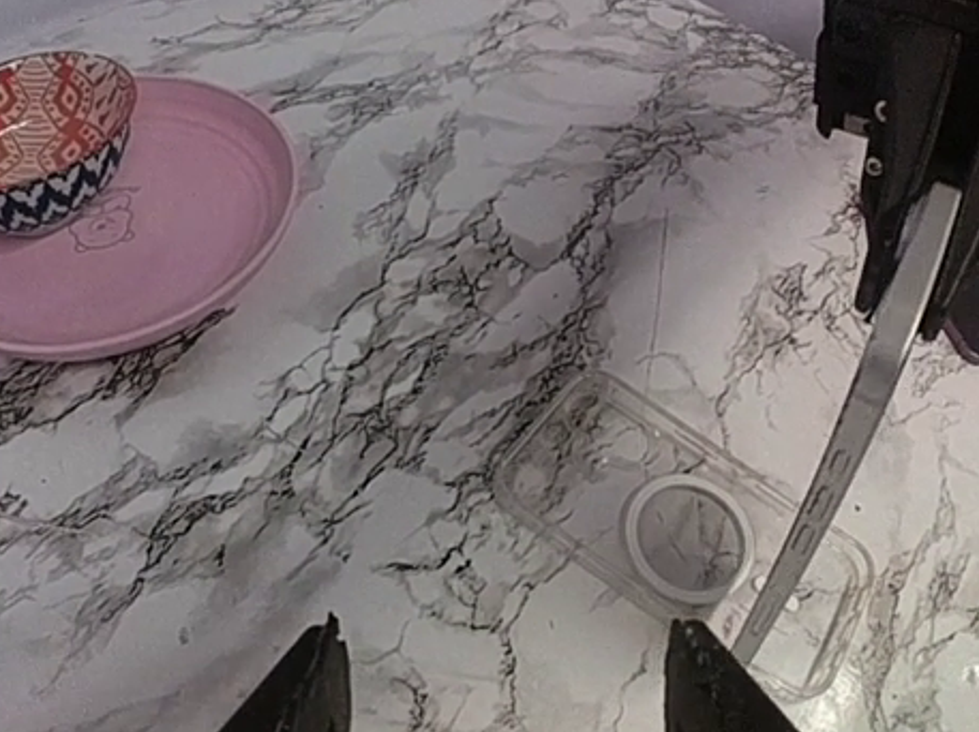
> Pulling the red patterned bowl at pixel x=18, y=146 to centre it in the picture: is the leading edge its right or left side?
Right
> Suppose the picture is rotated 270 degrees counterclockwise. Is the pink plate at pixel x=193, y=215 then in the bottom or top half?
Top
